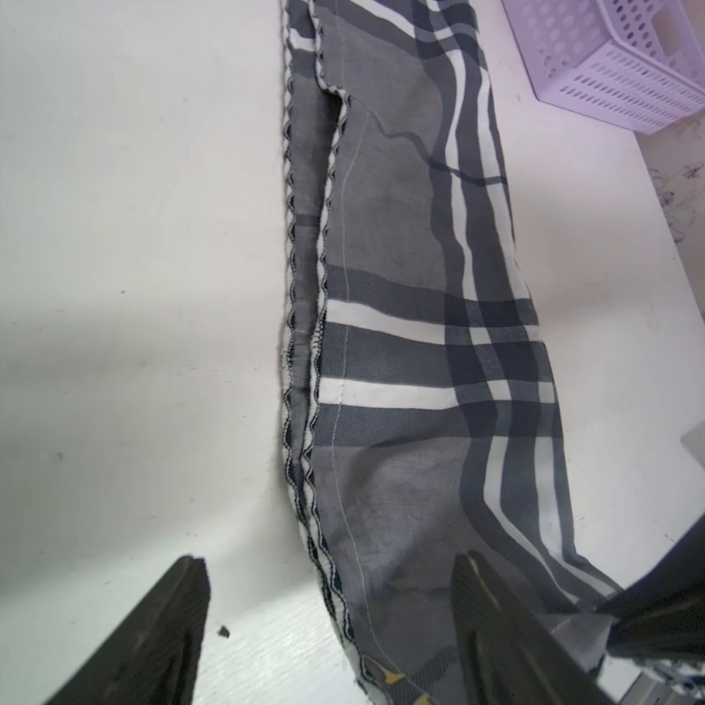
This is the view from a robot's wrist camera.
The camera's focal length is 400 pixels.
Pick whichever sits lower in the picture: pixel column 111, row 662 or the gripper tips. Pixel column 111, row 662
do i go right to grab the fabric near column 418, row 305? Yes
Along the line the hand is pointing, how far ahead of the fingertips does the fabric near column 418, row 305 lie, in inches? 7.3 in
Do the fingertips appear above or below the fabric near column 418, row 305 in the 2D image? Below
